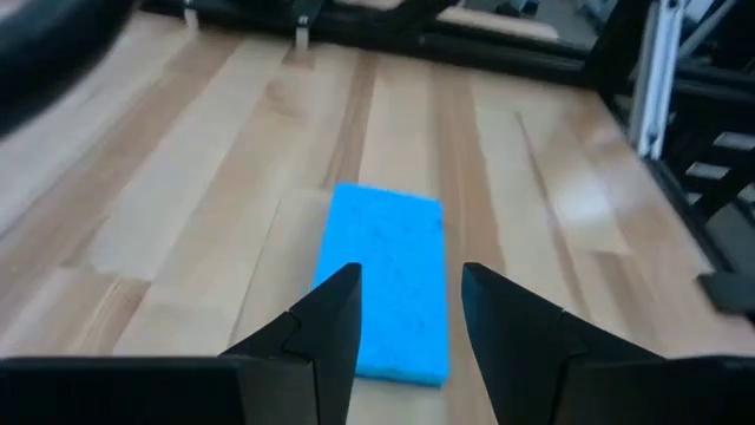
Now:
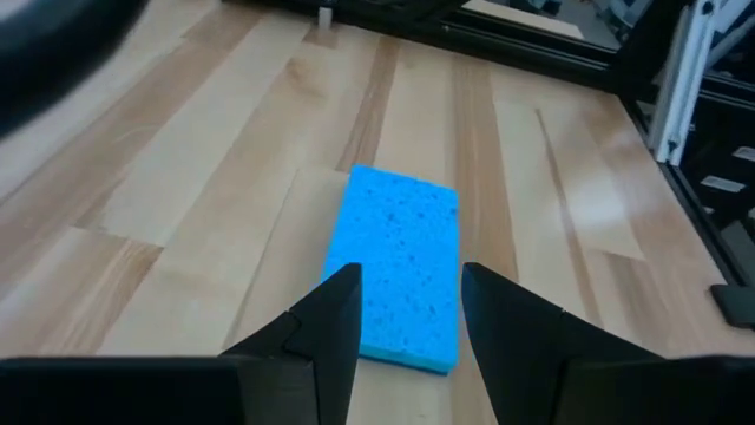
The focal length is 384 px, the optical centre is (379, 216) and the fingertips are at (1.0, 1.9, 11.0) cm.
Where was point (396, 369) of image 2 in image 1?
[389, 385]
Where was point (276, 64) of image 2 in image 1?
[256, 89]
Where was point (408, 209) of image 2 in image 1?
[394, 223]
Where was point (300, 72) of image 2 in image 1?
[280, 95]
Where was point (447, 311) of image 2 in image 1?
[437, 323]
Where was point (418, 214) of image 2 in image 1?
[403, 227]
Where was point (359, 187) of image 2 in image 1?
[343, 204]
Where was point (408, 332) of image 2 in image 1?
[400, 347]
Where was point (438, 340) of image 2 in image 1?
[429, 353]
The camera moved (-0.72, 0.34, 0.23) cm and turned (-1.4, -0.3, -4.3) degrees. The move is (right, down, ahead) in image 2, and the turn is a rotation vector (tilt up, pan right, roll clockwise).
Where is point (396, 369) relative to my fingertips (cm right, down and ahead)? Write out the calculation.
In image 1: (389, 385)
Lens distortion: small
Without the rotation = (389, 385) rotated by (1.4, 0.3, 4.3) degrees = (379, 374)
Parallax in x = 379 - 396 = -17 px
Pixels from centre = 379 - 379 = 0 px
Depth = (focal length * move right - pixels from centre * move ahead) / parallax = (384 * (-0.72) - 0 * 0.23) / (-17) = (-276.48 - 0) / (-17) = -276.48 / (-17) = 16.3 cm
Right of the camera = (x - centre x) * depth / focal length = (396 - 379) * 16.3 / 384 = 0.7 cm
Down from the camera = (y - centre y) * depth / focal length = (369 - 216) * 16.3 / 384 = 6.5 cm
Offset = (right, down, depth) - fingertips = (0.7, 6.5, 16.3) - (1.0, 1.9, 11.0) = (-0.3, 4.6, 5.3) cm
Between the fingers? no
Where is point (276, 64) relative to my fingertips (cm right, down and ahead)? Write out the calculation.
In image 1: (256, 89)
Lens distortion: small
Without the rotation = (256, 89) rotated by (1.4, 0.3, 4.3) degrees = (267, 70)
Parallax in x = 267 - 276 = -9 px, too small to triangulate
Depth by eye ≈ 30.7 cm
Right of the camera = (x - centre x) * depth / focal length = (276 - 379) * 30.7 / 384 = -8.2 cm
Down from the camera = (y - centre y) * depth / focal length = (64 - 216) * 30.7 / 384 = -12.2 cm
Offset = (right, down, depth) - fingertips = (-8.2, -12.2, 30.7) - (1.0, 1.9, 11.0) = (-9.2, -14.1, 19.7) cm
Between the fingers? no
